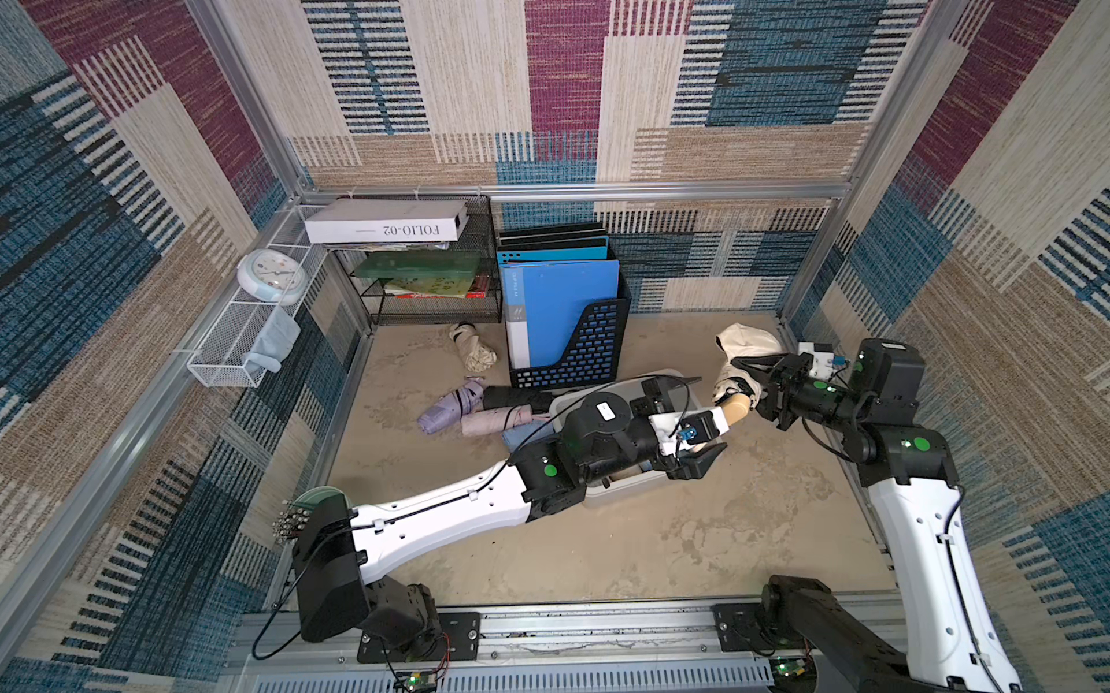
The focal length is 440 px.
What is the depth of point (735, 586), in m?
0.805
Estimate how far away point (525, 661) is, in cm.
73.2
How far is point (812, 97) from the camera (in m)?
0.832
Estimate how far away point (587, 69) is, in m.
0.782
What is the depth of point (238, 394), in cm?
77.7
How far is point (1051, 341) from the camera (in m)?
0.590
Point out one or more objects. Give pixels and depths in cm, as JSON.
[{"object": "white FOLIO-02 box", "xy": [447, 219], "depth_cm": 80.6}, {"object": "green book on shelf", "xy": [387, 265], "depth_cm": 99.4}, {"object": "teal file folder", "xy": [595, 248], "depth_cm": 95.6}, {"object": "white round clock", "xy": [276, 278], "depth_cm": 76.6}, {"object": "red and green book", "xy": [477, 287], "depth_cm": 103.5}, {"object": "black wire shelf rack", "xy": [458, 281], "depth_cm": 104.0}]
